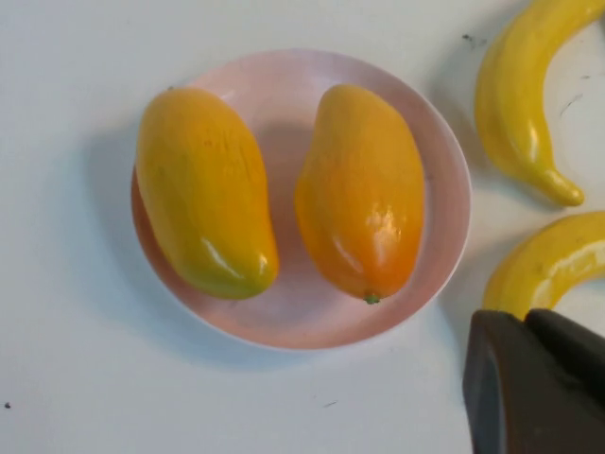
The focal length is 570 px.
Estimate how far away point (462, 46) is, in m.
0.369
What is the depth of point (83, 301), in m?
0.306
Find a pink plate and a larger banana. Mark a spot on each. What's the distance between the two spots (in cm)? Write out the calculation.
Pink plate: at (276, 87), depth ≈ 35.2 cm
Larger banana: at (563, 255), depth ≈ 27.5 cm
Gap in the image plane ≈ 17.3 cm
Depth gap = 35.2 - 27.5 = 7.7 cm
Total distance = sqrt(gap in the image plane^2 + depth gap^2) = sqrt(17.3^2 + 7.7^2) = 18.9 cm
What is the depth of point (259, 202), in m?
0.276
